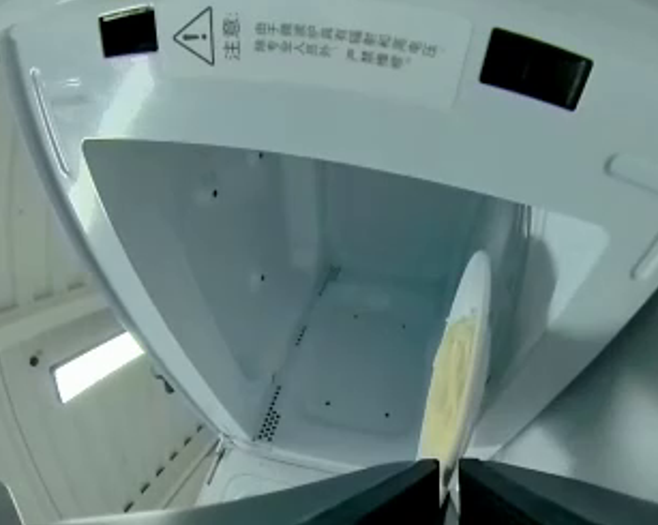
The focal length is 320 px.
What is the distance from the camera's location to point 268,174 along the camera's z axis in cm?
29.0

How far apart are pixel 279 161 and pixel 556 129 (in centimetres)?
26.9

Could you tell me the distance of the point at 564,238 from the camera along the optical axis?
0.095 meters

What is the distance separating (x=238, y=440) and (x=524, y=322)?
266 mm

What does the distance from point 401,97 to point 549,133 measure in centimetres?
3.3

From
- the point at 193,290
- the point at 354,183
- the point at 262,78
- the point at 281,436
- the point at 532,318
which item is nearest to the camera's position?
the point at 262,78

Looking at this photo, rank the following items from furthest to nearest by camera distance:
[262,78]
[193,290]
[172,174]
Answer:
[193,290]
[172,174]
[262,78]

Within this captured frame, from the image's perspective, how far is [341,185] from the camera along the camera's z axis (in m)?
0.374

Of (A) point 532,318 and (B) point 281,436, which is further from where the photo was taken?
(B) point 281,436

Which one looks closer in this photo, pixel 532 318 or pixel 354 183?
pixel 532 318

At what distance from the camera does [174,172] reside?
158mm

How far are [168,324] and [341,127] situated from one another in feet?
0.460

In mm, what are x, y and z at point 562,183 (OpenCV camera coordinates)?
(53, -21, 63)

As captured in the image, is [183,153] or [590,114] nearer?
[590,114]

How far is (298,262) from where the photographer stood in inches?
14.97

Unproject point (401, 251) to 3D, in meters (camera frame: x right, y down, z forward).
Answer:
(0.090, -0.015, 0.406)

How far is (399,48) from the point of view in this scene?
2.31 inches

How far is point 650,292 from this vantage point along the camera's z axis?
2.73 inches

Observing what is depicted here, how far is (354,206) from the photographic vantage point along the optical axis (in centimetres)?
38.7

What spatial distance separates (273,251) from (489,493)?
28.1 cm

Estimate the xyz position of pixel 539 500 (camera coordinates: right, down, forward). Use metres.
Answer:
(0.048, 0.059, 0.055)

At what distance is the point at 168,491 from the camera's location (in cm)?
250.7

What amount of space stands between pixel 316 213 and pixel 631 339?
1.089ft
